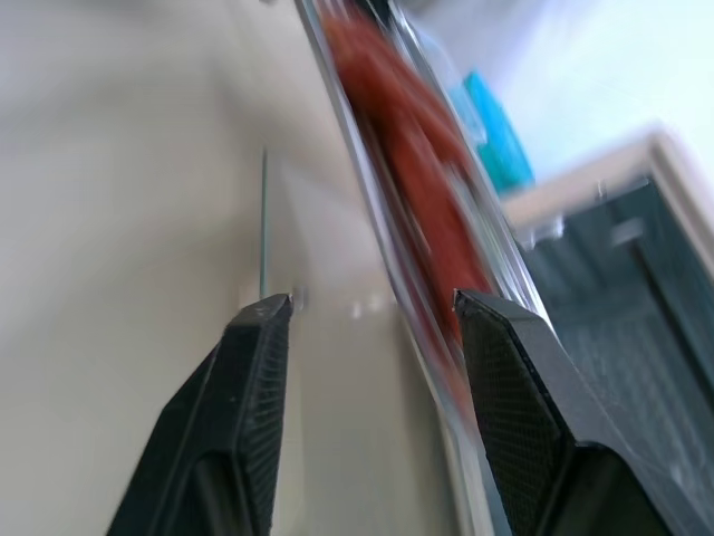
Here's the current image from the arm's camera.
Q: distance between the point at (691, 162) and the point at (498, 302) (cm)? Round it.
Straight line: 22 centimeters.
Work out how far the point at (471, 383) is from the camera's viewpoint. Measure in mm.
Close to 91 millimeters.
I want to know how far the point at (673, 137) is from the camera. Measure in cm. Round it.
The depth is 24 centimeters.
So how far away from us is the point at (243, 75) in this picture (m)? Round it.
0.34 meters.
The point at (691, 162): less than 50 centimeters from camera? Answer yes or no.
yes
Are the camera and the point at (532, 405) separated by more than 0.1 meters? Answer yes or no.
no
